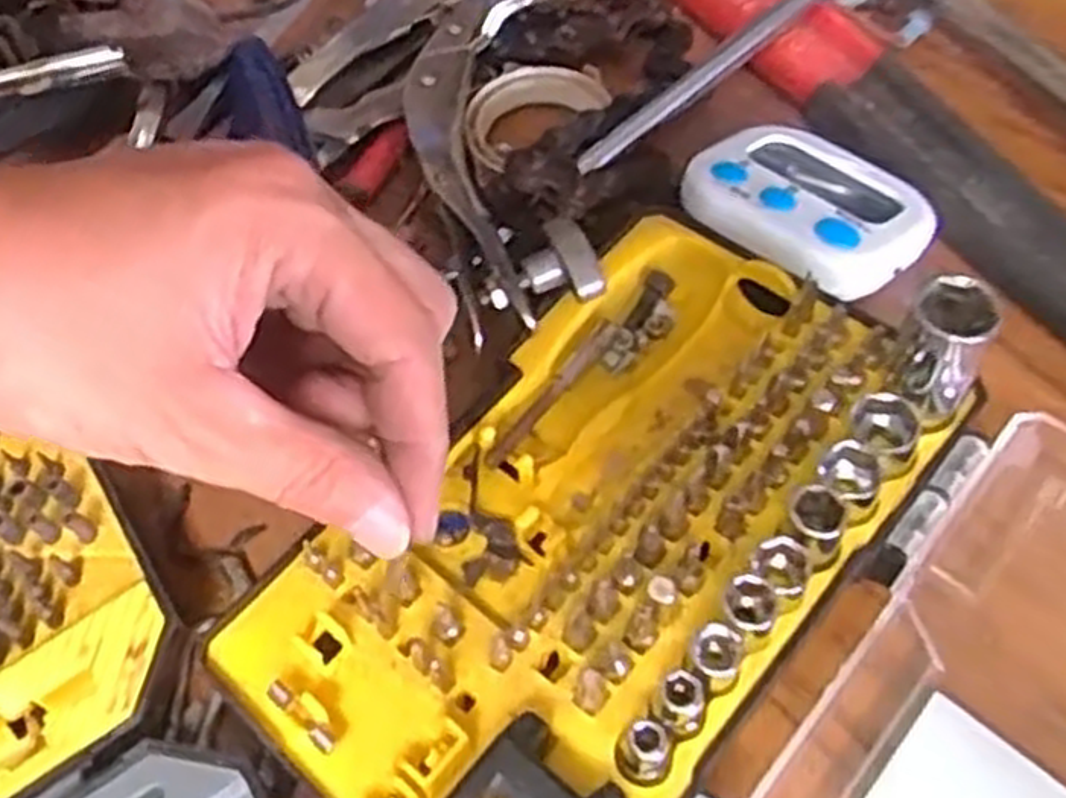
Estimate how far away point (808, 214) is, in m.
0.319
